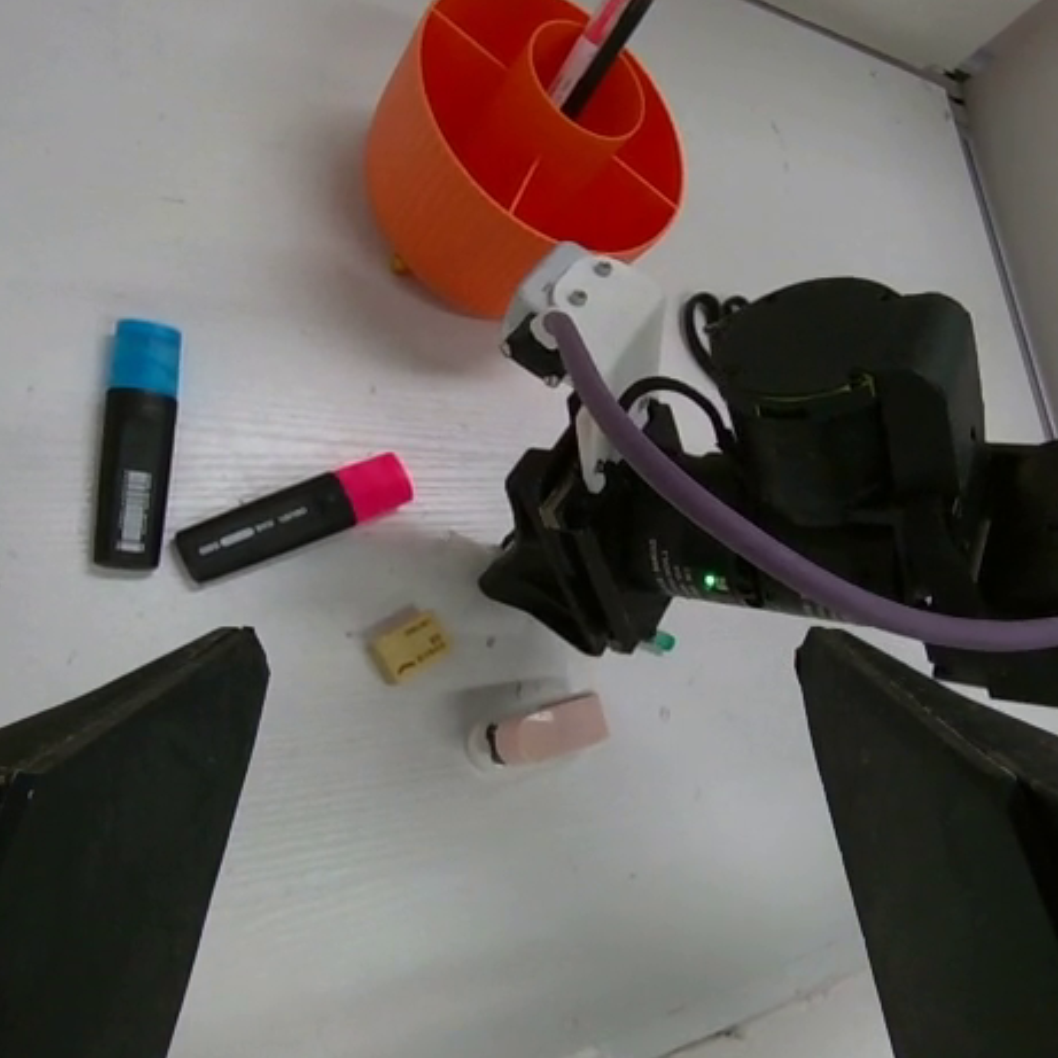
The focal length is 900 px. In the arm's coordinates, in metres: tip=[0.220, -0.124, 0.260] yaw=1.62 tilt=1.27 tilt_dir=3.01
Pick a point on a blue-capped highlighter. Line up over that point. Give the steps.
Blue-capped highlighter: at (138, 425)
Going straight down, the gripper lands at: (224, 770)
Offset right in the picture ~ -0.053 m
Offset up in the picture ~ 0.131 m
Picture right, in the arm's axes = (cos(yaw), sin(yaw)) = (cos(1.62), sin(1.62)) = (-0.049, 0.999)
Picture up, in the arm's axes = (-sin(yaw), cos(yaw)) = (-0.999, -0.049)
Move = offset right * picture right + offset up * picture up = -0.053 * (-0.049, 0.999) + 0.131 * (-0.999, -0.049) = (-0.128, -0.059) m
Goal = tip + move = (0.220, -0.124) + (-0.128, -0.059) = (0.092, -0.183) m
Distance to move = sqrt((-0.128)**2 + (-0.059)**2) = 0.141 m
Lined up before the move (within 0.02 m)? 0.141 >= 0.02, so no
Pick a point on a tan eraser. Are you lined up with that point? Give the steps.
Tan eraser: at (568, 728)
Going straight down, the gripper lands at: (224, 770)
Offset right in the picture ~ 0.140 m
Offset up in the picture ~ 0.022 m
Picture right, in the arm's axes = (cos(yaw), sin(yaw)) = (cos(1.62), sin(1.62)) = (-0.049, 0.999)
Picture up, in the arm's axes = (-sin(yaw), cos(yaw)) = (-0.999, -0.049)
Move = offset right * picture right + offset up * picture up = 0.140 * (-0.049, 0.999) + 0.022 * (-0.999, -0.049) = (-0.029, 0.139) m
Goal = tip + move = (0.220, -0.124) + (-0.029, 0.139) = (0.191, 0.015) m
Distance to move = sqrt((-0.029)**2 + 0.139**2) = 0.142 m
Lined up (within 0.02 m)? 0.142 >= 0.02, so no
